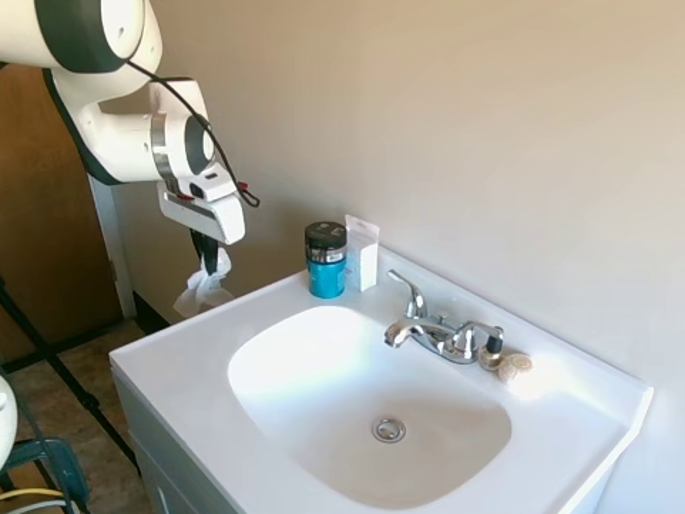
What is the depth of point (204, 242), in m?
1.00
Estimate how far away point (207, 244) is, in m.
0.99
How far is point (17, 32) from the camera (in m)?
0.41
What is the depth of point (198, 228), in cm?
97.3
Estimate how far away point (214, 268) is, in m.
1.04
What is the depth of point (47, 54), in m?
0.42
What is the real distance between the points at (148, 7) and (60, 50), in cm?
20.1
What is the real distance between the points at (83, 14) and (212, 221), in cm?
54.2
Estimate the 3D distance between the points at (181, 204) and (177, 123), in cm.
21.7
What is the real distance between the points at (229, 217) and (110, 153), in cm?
20.2
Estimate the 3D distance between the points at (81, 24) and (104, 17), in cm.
1.8
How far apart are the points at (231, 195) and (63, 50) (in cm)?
51.1
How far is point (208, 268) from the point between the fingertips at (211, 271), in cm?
2.2
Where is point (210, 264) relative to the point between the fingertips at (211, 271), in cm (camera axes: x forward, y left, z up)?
-2.6, -0.5, 1.1
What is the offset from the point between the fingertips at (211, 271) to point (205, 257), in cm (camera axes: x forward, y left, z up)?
-3.4, 0.1, 2.4
